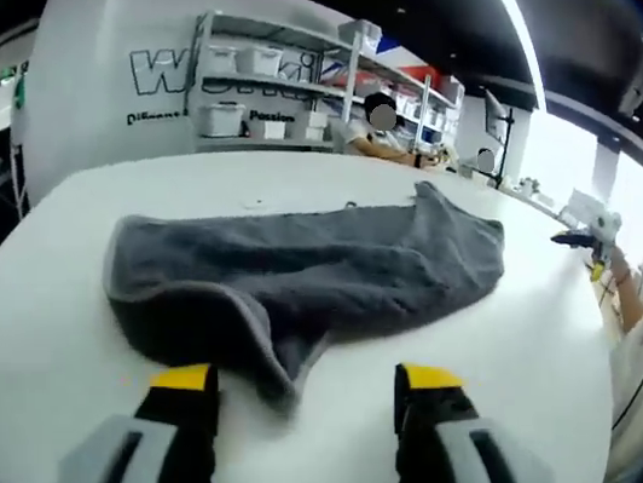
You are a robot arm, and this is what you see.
The distance between the camera and the spot at pixel (270, 53) comes out to one hundred sixty-seven centimetres.
Looking through the camera, the spot at pixel (330, 453) is about ten centimetres away.
The spot at pixel (368, 159) appears at a camera distance of one hundred twenty-two centimetres.
distance from the spot at pixel (491, 436) to the spot at pixel (469, 395) is roughly twelve centimetres
